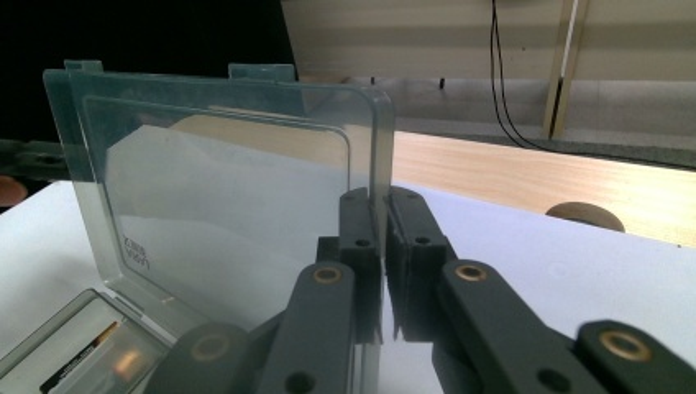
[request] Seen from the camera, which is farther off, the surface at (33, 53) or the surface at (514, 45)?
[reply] The surface at (514, 45).
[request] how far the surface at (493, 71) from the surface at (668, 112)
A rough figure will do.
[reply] Approximately 0.7 meters.
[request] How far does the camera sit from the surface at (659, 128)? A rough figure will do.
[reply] Approximately 1.3 meters.
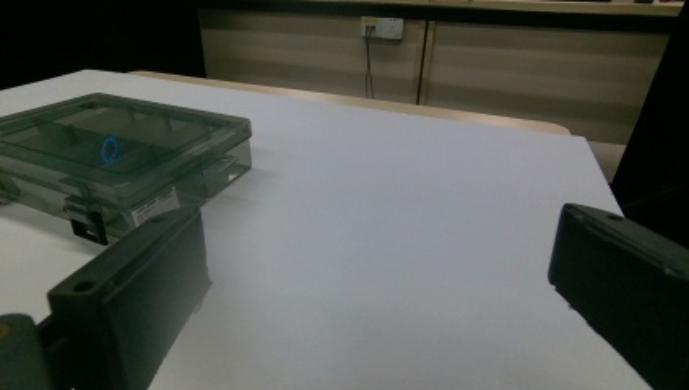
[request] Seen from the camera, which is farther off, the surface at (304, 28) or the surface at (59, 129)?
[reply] The surface at (304, 28).
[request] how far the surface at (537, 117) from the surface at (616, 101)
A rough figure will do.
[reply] Approximately 0.3 meters.
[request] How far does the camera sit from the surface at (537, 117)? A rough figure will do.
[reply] Approximately 1.5 meters.
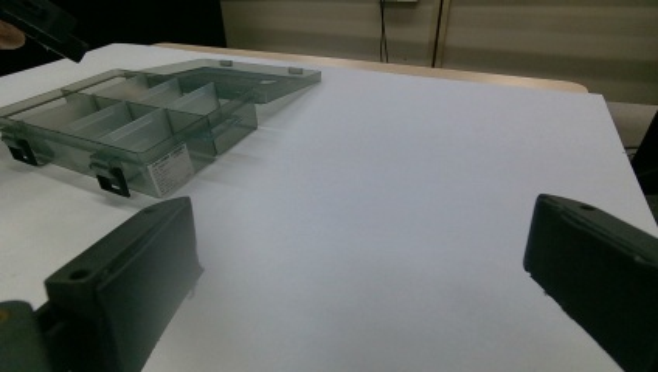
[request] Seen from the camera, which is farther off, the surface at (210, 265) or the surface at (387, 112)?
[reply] The surface at (387, 112).
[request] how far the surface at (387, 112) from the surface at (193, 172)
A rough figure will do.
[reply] Approximately 0.2 meters.
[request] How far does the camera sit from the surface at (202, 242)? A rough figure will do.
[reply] Approximately 0.2 meters.
